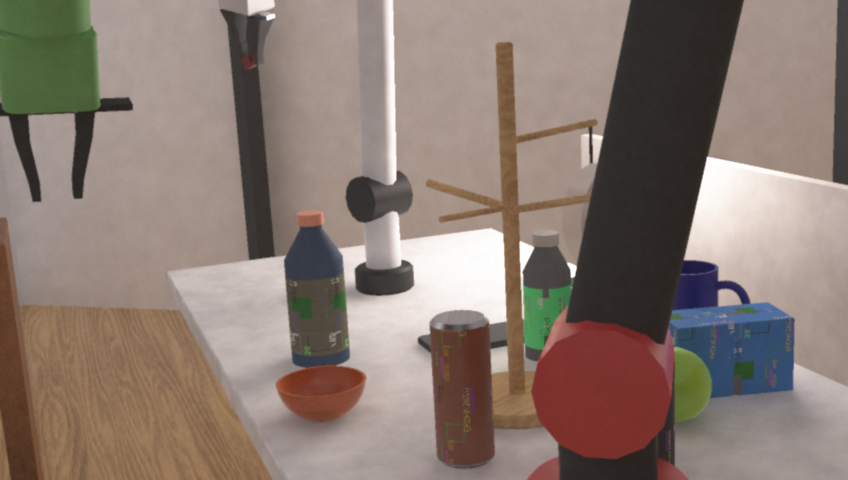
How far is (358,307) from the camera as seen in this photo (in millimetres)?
1490

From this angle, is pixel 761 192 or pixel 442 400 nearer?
pixel 442 400

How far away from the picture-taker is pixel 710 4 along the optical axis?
2.349ft

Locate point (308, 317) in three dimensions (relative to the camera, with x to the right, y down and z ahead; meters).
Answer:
(-0.132, 0.089, 1.239)

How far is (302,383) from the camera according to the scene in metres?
1.136

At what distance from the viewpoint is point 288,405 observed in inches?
42.43

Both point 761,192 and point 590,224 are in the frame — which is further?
point 761,192

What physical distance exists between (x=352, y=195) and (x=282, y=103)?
272.1 centimetres

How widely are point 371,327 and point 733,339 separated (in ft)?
1.606

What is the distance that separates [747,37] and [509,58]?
2.851 metres

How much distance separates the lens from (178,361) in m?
3.865

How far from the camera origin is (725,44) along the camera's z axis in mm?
732

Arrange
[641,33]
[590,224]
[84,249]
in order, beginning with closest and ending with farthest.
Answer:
[641,33], [590,224], [84,249]

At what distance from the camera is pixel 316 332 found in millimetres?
1242

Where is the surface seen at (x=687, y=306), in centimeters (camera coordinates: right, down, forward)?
(28.9, 7.3, 119.0)

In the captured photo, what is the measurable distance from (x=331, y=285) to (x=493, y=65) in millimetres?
2783

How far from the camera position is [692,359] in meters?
1.022
